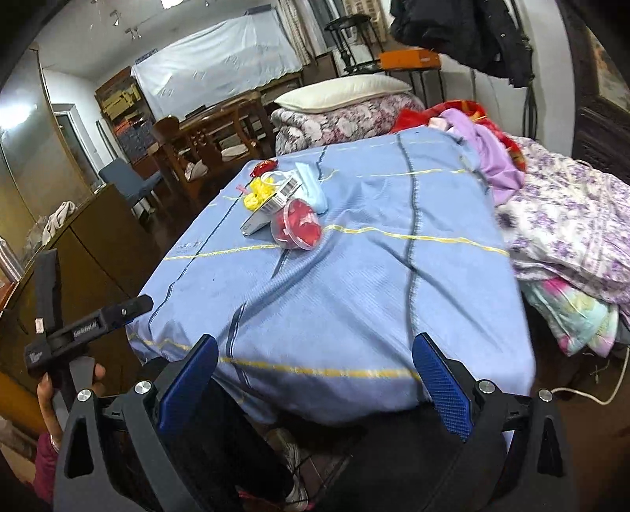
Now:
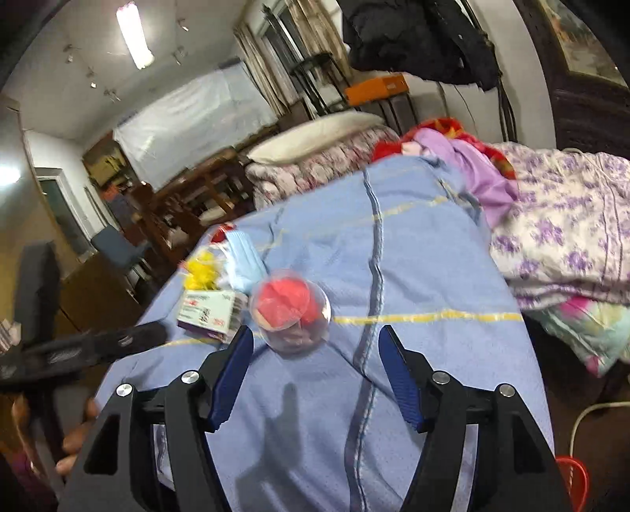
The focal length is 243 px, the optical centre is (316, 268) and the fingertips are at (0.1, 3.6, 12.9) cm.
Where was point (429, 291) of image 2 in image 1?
[451, 226]
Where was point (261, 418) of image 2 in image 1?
[337, 288]
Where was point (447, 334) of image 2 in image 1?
[462, 252]
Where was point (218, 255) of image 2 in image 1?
[278, 180]
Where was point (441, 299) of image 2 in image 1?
[459, 232]
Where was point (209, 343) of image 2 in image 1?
[278, 246]
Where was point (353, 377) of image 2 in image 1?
[402, 267]
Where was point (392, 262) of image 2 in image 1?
[426, 204]
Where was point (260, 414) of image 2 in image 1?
[336, 285]
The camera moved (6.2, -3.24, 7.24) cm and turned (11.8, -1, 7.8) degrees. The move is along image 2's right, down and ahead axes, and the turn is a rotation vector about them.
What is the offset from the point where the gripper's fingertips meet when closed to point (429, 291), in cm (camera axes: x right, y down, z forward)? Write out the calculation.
In image 1: (451, 226)
Lens distortion: too large to triangulate
Depth by eye ≈ 15.1 cm
Right of the camera ≈ 7.6 cm
Down from the camera ≈ 1.5 cm
From the fingertips = (right, down, depth) - fingertips = (7.6, 1.5, 15.1) - (0.1, 3.6, 12.9) = (7.5, -2.1, 2.2) cm
Between the fingers? no
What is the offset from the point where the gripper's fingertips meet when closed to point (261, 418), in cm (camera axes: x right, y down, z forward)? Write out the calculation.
In image 1: (337, 288)
Lens distortion: too large to triangulate
Depth by eye ≈ 12.7 cm
Right of the camera ≈ -3.4 cm
Down from the camera ≈ 9.3 cm
From the fingertips = (right, down, depth) - fingertips = (-3.4, 9.3, 12.7) - (0.1, 3.6, 12.9) = (-3.5, 5.7, -0.2) cm
Between the fingers? no
